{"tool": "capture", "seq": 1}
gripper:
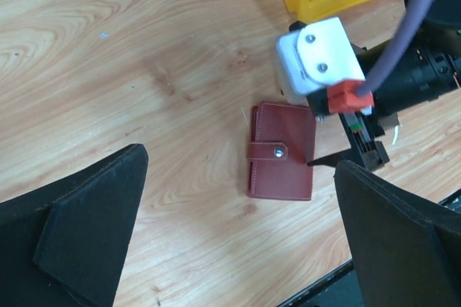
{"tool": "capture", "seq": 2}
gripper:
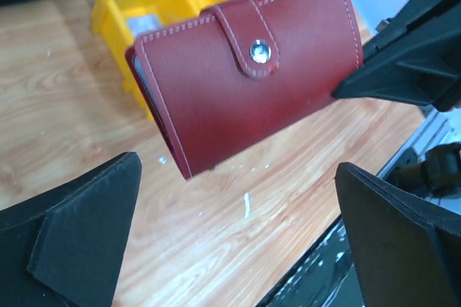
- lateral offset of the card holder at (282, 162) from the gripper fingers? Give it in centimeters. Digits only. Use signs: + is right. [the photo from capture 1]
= 4.7
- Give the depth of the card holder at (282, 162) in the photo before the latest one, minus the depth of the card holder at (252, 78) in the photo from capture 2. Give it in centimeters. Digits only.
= 21.8
